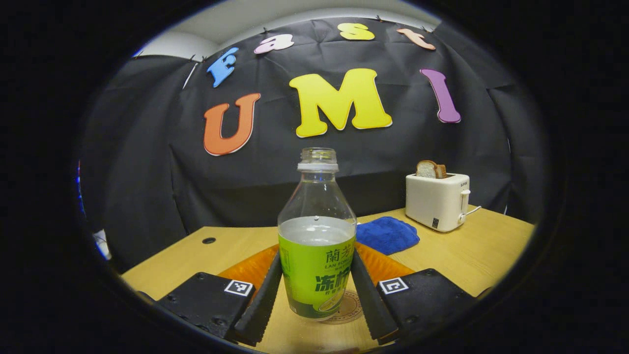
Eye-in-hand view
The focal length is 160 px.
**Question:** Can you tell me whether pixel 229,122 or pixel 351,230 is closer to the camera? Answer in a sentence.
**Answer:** Of pixel 229,122 and pixel 351,230, nearest the camera position is pixel 351,230.

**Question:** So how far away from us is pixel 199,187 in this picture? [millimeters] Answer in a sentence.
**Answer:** Pixel 199,187 lies at roughly 546 mm from the camera.

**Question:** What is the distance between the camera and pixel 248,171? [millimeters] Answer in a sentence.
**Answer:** The depth at pixel 248,171 is 512 mm.

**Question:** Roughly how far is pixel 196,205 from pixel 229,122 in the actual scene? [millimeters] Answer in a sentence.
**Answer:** The actual distance between pixel 196,205 and pixel 229,122 is close to 452 mm.

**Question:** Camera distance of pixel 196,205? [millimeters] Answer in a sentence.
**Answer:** The distance from the camera to pixel 196,205 is 567 mm.

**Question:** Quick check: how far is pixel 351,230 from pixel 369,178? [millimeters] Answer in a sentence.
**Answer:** The estimated distance from pixel 369,178 to pixel 351,230 is 402 mm.

